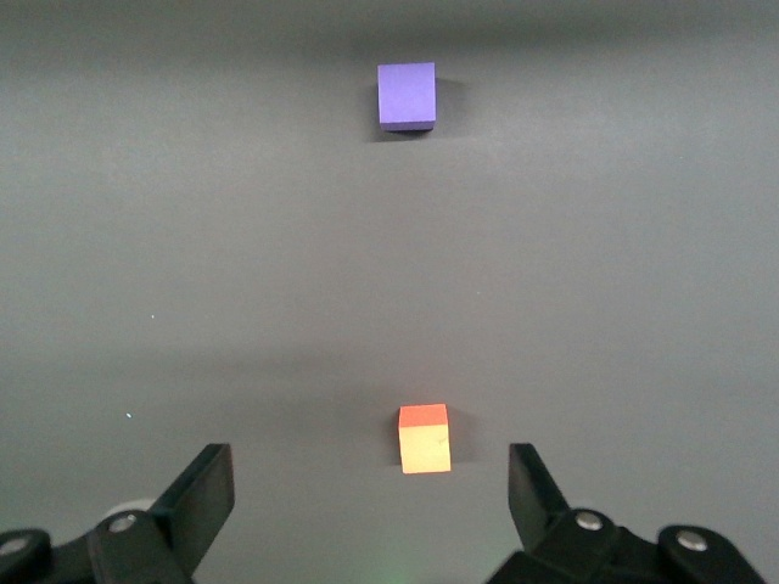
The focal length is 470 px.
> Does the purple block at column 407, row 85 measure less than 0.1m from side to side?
Yep
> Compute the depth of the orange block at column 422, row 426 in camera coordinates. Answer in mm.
About 583mm.
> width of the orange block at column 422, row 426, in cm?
I'd put it at 6.0cm.
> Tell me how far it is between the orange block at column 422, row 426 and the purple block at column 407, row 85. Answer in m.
Just about 0.397m.
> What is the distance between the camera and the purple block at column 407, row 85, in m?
0.507m.
